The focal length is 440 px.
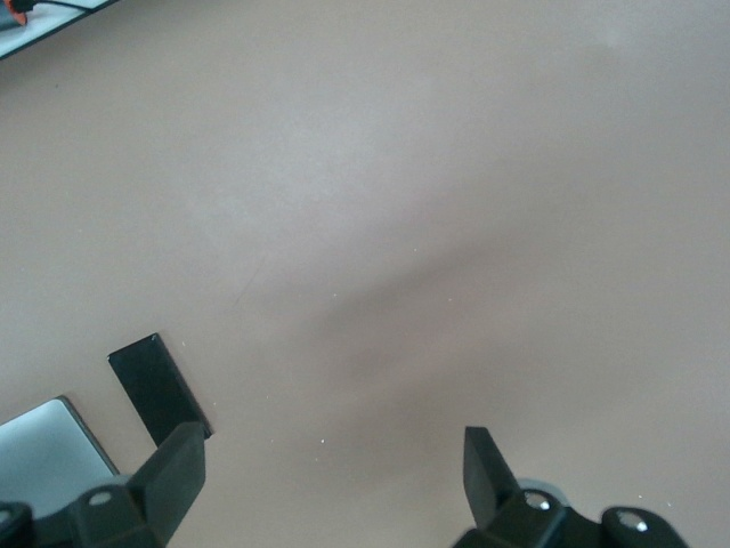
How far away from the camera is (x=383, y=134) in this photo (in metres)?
0.54

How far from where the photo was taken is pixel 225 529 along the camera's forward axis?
61.9 centimetres

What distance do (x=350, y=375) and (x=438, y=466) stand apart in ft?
0.60

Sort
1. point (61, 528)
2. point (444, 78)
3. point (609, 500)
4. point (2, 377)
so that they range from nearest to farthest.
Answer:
1. point (61, 528)
2. point (444, 78)
3. point (2, 377)
4. point (609, 500)

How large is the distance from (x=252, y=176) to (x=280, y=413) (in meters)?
0.31

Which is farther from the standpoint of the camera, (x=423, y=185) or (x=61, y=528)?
(x=423, y=185)

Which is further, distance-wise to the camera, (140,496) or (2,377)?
(2,377)

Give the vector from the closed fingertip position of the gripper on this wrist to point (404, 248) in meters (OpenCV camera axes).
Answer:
(0.057, -0.095, 0.401)

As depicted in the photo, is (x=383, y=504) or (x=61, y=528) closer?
(x=61, y=528)

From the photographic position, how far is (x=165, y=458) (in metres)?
0.12

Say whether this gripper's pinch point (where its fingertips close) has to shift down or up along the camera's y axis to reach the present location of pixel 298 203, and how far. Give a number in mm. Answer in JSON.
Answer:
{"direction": "up", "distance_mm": 149}

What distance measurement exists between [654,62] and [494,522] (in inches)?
24.77

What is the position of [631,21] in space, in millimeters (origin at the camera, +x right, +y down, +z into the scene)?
(318, -308, 528)

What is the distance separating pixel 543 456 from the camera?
614 millimetres

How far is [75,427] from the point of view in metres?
0.58

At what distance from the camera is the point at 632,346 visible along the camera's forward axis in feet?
1.95

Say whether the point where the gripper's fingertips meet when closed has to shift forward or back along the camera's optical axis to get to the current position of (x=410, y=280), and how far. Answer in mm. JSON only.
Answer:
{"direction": "forward", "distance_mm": 408}

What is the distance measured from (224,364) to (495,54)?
519 mm

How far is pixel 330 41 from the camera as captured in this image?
522mm

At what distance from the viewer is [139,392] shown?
581 millimetres

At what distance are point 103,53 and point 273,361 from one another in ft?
1.39

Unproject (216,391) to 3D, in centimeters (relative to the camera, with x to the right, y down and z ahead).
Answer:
(-20.3, 15.4, 58.7)

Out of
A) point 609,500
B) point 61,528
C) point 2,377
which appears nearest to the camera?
point 61,528

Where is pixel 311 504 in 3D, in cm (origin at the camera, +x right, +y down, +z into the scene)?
(-7.9, 32.1, 61.7)

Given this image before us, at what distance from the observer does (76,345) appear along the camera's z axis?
1.873 feet

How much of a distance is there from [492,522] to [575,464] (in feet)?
2.02

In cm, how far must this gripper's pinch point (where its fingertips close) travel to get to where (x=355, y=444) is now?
47.4
